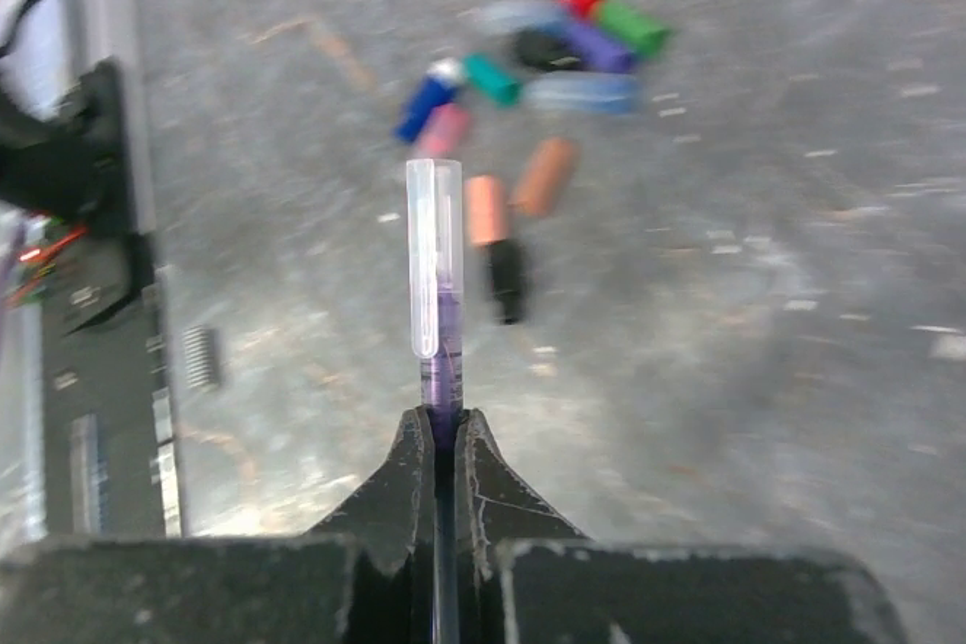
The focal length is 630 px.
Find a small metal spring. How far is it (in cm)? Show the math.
Position in the image: (198, 335)
Opposite edges: (201, 327), (201, 389)
Apparent span = 389 - 327 = 62 px
Actual span: about 3.5 cm
Distance = focal length * actual span / apparent span = 630 * 3.5 / 62 = 35.6 cm
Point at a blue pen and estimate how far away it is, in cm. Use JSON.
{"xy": [434, 207], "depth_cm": 14.2}
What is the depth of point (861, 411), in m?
0.191
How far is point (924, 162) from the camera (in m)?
0.196
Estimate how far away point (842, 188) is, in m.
0.206
